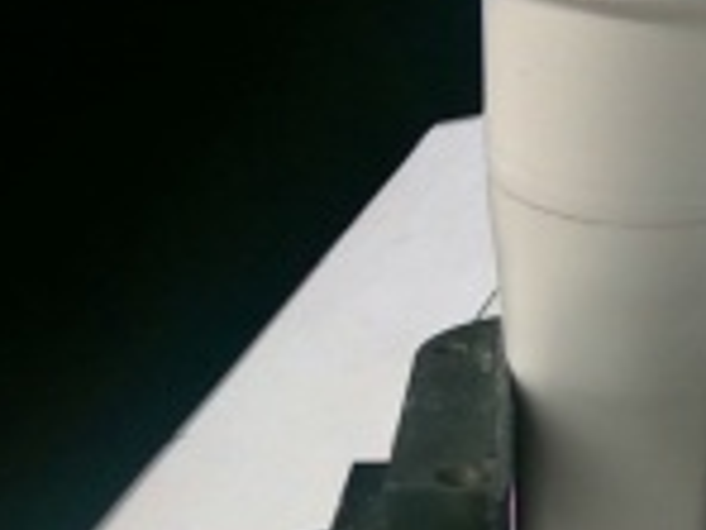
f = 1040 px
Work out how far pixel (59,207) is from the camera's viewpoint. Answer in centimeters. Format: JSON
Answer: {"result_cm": 116.1}
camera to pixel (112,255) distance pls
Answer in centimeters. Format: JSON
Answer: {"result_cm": 117.3}
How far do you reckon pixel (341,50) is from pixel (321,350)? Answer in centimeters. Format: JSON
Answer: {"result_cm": 74.0}
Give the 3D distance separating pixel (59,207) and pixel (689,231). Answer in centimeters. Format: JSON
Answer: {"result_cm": 113.5}
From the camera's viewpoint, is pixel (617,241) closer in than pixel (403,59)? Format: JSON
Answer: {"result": true}
